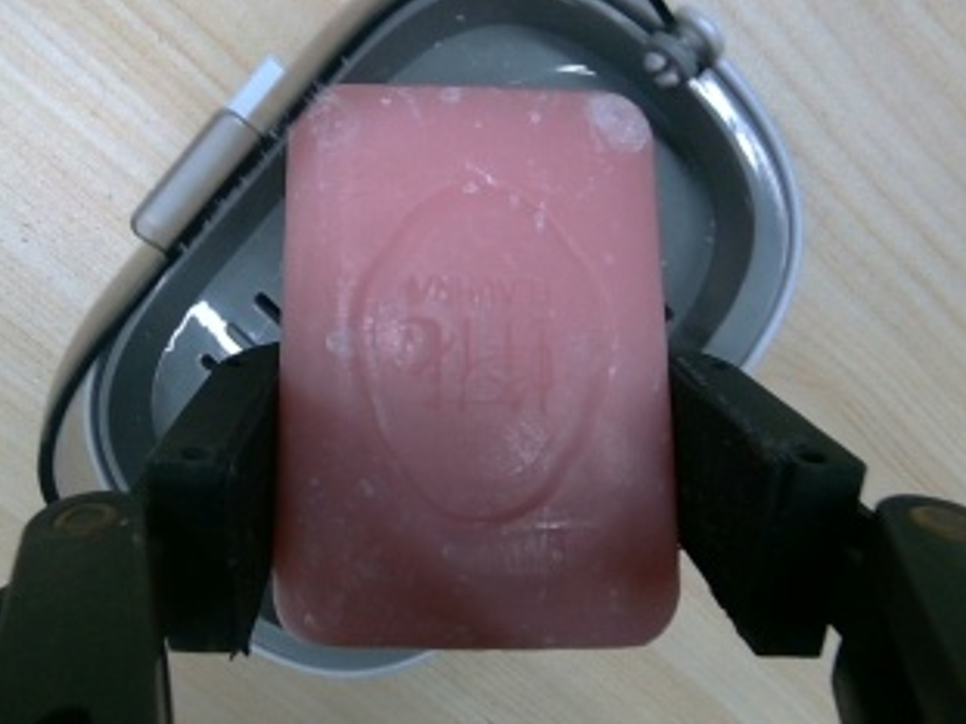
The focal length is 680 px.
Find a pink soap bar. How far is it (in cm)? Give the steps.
Position in the image: (476, 483)
Opposite edges: (475, 88), (475, 647)
Apparent span = 647 - 88 = 559 px
Real span ≈ 6.9 cm
Distance from the camera = focal length * real span / apparent span = 680 * 6.9 / 559 = 8.4 cm
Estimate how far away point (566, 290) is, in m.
0.083
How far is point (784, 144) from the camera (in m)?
0.142
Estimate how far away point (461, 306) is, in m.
0.082
